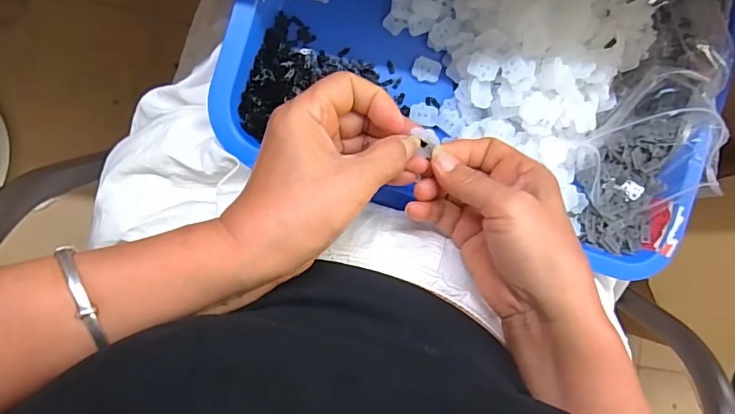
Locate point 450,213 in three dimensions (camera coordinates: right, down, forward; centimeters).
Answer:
(5.5, 0.4, 30.1)

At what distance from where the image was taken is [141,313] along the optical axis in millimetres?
209

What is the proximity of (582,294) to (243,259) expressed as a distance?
0.571 feet

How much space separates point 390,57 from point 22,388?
30.1cm

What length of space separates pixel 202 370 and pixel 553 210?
0.634ft

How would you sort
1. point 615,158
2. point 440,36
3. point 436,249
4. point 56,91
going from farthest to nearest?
1. point 56,91
2. point 615,158
3. point 440,36
4. point 436,249

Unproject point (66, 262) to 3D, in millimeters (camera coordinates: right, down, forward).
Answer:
(-140, 26, 212)

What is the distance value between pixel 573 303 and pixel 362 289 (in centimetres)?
11.2

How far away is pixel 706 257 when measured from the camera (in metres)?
0.62

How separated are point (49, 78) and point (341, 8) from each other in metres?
0.78

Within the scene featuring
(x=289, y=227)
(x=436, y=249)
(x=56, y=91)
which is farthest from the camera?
(x=56, y=91)

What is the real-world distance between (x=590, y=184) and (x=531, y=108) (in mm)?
96

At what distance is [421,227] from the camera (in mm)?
316

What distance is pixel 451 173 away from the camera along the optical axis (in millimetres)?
270

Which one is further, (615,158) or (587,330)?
(615,158)

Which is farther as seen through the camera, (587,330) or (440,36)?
(440,36)

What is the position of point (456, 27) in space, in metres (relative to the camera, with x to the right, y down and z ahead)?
(0.067, -0.135, 0.342)

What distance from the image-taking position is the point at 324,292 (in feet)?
0.82

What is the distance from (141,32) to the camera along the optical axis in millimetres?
941

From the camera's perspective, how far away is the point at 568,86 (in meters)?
0.32

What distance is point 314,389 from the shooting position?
6.67 inches

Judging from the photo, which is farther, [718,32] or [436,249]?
[718,32]

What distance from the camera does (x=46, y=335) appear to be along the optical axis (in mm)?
196
